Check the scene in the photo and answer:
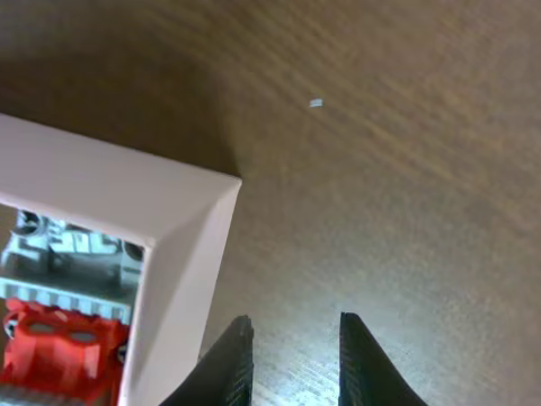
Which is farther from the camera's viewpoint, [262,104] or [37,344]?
[262,104]

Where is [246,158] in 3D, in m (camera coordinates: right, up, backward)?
(-0.011, 0.021, -0.177)

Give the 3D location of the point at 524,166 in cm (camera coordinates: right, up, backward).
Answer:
(12.1, 1.7, -16.7)

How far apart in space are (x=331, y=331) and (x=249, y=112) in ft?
0.39

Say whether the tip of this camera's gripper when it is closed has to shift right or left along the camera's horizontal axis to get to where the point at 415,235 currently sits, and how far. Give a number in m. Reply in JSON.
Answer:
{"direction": "right", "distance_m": 0.068}

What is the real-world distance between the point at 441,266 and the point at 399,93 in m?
0.09

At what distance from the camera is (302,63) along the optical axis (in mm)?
167

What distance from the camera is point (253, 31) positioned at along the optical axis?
0.545 feet

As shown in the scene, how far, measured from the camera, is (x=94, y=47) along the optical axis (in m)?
0.17

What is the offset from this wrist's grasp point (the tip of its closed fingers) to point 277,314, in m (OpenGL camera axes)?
(0.000, -0.024, -0.097)

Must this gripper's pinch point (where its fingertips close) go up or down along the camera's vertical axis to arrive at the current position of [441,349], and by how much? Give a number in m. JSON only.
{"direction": "down", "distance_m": 0.042}

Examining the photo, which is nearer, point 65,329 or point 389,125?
point 65,329

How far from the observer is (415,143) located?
16.9 centimetres

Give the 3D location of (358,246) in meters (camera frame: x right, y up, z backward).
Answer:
(0.044, -0.022, -0.181)

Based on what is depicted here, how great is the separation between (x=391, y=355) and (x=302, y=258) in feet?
0.23

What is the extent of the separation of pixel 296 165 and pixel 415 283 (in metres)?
0.09

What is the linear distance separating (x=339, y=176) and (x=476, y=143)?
0.215ft

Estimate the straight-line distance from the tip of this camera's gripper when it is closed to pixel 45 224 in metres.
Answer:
0.09

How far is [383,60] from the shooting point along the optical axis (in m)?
0.16

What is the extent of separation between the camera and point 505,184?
16.9cm

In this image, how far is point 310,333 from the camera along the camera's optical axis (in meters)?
0.19

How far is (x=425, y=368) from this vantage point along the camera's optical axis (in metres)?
0.19

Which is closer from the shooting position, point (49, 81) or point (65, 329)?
point (65, 329)

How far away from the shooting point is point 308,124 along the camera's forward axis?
0.564 ft

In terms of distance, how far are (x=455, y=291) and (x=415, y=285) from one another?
0.068ft
